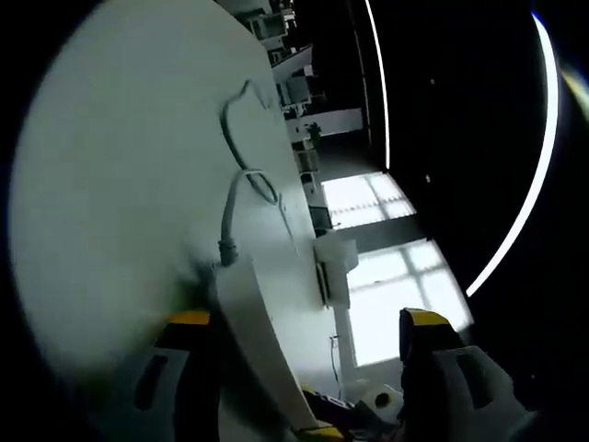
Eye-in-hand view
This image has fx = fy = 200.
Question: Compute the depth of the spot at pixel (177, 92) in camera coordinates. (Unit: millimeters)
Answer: ~101mm.

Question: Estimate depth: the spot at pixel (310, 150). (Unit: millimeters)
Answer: ~3096mm.

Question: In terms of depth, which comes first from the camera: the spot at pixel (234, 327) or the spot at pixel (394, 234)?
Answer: The spot at pixel (234, 327).

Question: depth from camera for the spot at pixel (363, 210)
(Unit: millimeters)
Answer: ~3800mm.

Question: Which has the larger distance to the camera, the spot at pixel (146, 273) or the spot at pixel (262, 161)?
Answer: The spot at pixel (262, 161).

